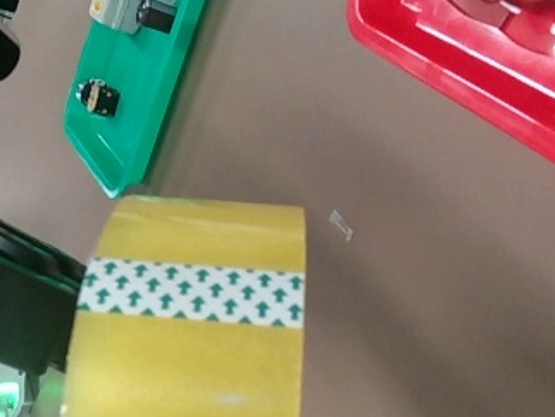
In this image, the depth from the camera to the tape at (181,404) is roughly 14.0 cm.
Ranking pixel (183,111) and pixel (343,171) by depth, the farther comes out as pixel (183,111).
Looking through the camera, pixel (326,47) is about 52.5 cm away.
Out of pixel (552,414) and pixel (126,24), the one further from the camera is pixel (126,24).
